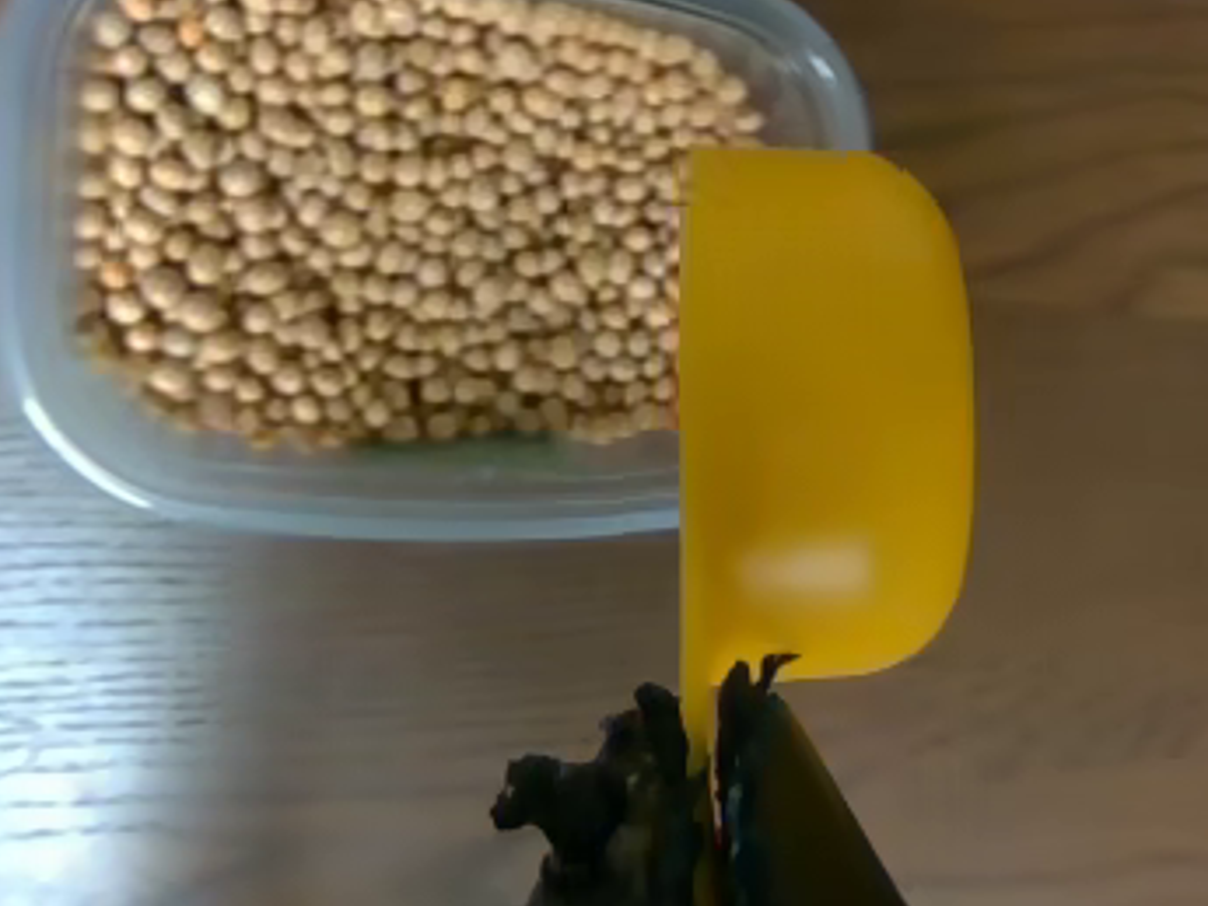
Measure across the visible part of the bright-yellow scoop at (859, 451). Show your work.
Physical size ≈ 2.8 cm
Endpoints: (684, 451), (971, 451)
Apparent size = 971 - 684 = 287 px
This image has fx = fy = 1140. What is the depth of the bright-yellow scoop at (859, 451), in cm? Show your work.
Distance from the camera = focal length * physical size / apparent size = 1140 * 2.8 / 287 = 11.1 cm
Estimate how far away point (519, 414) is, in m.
0.251
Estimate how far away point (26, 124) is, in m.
0.181
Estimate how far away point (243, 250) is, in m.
0.217
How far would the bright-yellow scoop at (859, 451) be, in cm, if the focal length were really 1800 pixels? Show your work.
Distance from the camera = focal length * physical size / apparent size = 1800 * 2.8 / 287 = 17.6 cm
